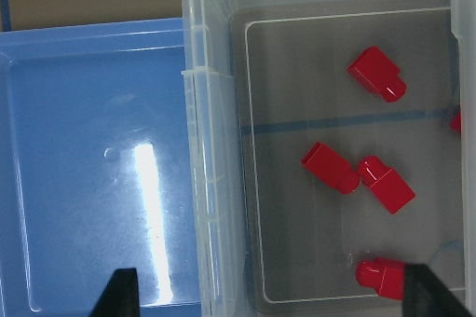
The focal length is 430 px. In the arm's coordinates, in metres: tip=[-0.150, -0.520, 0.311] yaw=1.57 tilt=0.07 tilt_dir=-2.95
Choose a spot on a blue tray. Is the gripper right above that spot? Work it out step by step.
Blue tray: pixel (74, 175)
Spot straight below the gripper: (250, 163)
Gap right in the image ≈ -0.194 m
Gap up in the image ≈ -0.013 m
Image right, in the arm's axes = (cos(yaw), sin(yaw)) = (cos(1.57), sin(1.57)) = (0.001, 1.000)
Image up, in the arm's axes = (-sin(yaw), cos(yaw)) = (-1.000, 0.001)
Move = gap right × image right + gap up × image up = -0.194 × (0.001, 1.000) + (-0.013) × (-1.000, 0.001) = (0.013, -0.194) m
Target = tip + move = (-0.150, -0.520) + (0.013, -0.194) = (-0.137, -0.714) m
Length of the move = √(0.013² + (-0.194)²) = 0.194 m
Lined up (within 0.02 m)? 0.194 ≥ 0.02, so no
